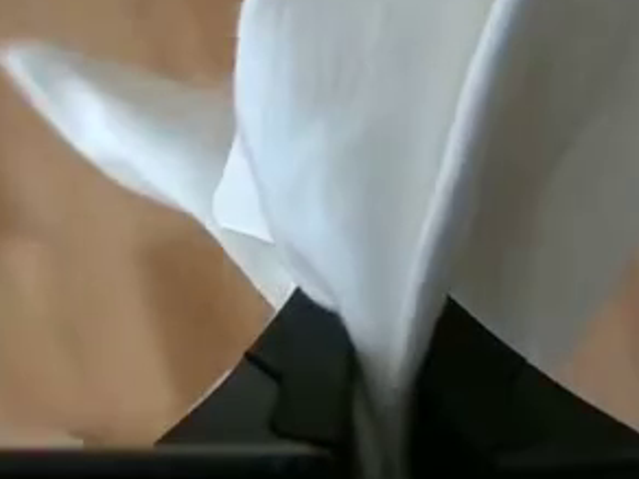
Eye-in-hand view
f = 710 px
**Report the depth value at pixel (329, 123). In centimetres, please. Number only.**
9.8

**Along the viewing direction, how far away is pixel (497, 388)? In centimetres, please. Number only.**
7.1

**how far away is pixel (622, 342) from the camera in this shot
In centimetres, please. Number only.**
25.4

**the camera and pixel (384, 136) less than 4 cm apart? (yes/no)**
no

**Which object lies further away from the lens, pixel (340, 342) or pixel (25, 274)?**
pixel (25, 274)

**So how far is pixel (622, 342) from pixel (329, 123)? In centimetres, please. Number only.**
19.5

